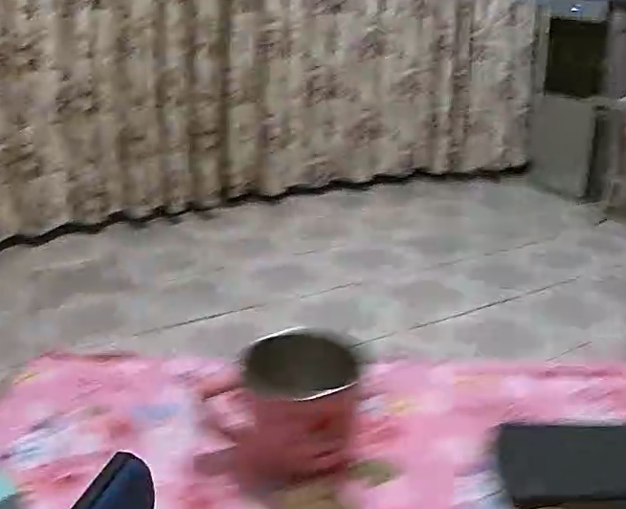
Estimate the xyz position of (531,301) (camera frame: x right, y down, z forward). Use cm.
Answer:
(63.7, 13.5, 164.4)

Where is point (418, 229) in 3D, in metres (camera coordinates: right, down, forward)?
(0.402, -0.099, 2.238)

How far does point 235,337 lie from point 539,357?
0.75m

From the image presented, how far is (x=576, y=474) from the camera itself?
32.0cm

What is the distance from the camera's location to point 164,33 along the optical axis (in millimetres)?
2066

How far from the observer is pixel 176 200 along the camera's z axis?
2.33 m

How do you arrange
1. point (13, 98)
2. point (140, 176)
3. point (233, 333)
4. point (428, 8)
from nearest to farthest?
point (233, 333) → point (13, 98) → point (140, 176) → point (428, 8)

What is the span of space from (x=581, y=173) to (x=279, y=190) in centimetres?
144.5

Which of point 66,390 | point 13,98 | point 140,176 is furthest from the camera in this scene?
point 140,176

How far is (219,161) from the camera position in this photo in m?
2.40

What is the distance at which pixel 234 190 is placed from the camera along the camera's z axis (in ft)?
8.10

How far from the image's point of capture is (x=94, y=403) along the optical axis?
0.42 m

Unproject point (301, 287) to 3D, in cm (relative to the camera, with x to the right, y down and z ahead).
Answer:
(-3.6, 9.7, 175.5)

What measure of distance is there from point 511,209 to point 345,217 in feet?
2.48

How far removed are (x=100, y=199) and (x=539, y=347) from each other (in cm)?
167.3

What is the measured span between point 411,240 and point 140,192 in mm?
1062

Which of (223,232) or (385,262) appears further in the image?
(223,232)

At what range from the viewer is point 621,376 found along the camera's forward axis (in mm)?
434

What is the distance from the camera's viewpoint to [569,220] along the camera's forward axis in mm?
2368

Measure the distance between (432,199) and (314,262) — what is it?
0.92 m

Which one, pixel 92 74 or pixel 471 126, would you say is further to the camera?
pixel 471 126

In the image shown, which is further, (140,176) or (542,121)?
(542,121)

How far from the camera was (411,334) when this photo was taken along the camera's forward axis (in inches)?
58.21
